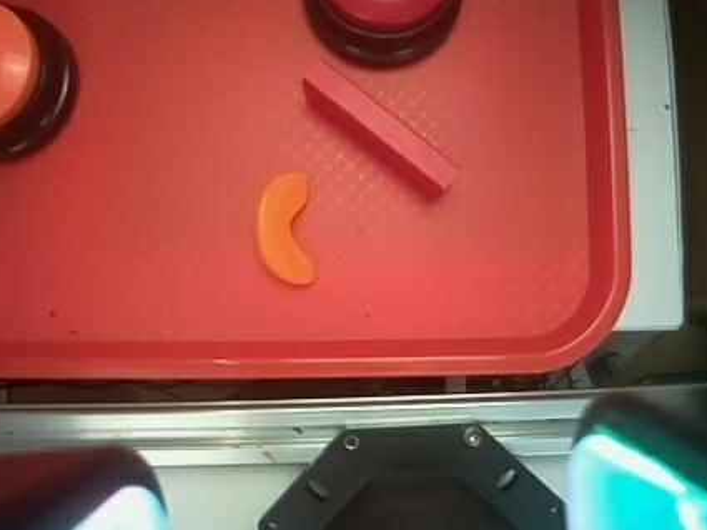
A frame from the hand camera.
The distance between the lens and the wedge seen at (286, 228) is 0.297 m.
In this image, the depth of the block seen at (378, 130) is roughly 0.284 m.
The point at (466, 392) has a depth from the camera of 0.300 m.
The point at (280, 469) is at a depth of 0.291 m.
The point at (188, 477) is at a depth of 0.293 m.
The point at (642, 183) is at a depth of 0.320 m.
